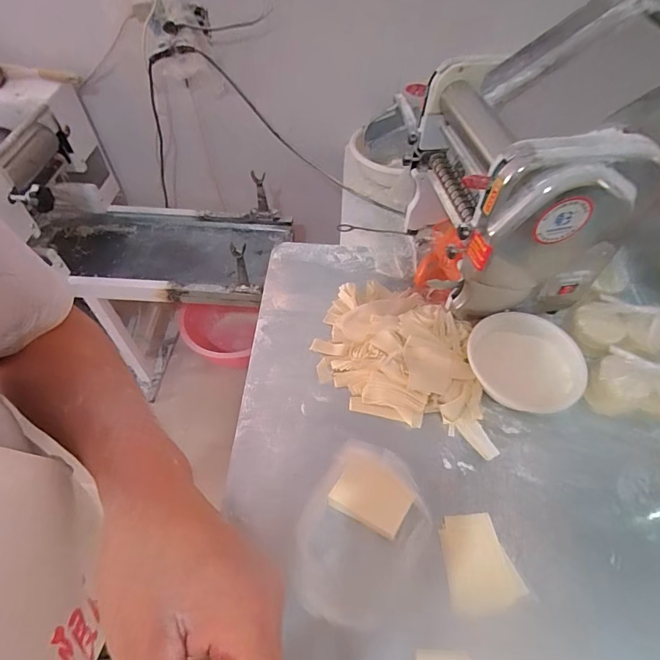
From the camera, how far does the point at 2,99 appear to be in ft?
3.410

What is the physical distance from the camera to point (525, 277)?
28.42 inches

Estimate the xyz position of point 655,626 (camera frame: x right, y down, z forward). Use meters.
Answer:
(0.434, 0.395, 0.546)

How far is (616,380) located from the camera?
0.696 metres

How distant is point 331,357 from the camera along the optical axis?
771mm

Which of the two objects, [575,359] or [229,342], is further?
[229,342]

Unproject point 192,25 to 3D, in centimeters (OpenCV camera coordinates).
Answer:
(-30.8, -68.1, 92.2)

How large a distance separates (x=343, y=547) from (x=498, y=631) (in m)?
0.221

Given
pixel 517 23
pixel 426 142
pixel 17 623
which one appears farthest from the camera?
pixel 426 142

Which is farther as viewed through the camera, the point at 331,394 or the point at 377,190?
the point at 377,190

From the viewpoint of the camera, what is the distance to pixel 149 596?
0.612 ft

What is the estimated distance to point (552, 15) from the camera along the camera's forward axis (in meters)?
0.629

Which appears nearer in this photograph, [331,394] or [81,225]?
[331,394]

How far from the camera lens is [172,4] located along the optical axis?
2.906ft

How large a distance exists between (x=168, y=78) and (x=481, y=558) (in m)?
1.288

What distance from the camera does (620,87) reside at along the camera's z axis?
0.724 m

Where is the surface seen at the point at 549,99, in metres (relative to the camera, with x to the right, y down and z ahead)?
(0.404, -0.424, 0.758)

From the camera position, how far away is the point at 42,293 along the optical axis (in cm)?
30.5

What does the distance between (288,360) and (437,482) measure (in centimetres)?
33.1

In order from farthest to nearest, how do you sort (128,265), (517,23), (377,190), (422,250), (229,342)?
(229,342) → (128,265) → (377,190) → (422,250) → (517,23)

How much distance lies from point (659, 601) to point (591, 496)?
145 mm

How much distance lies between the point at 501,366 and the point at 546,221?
26.6cm

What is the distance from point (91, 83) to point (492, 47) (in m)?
1.006
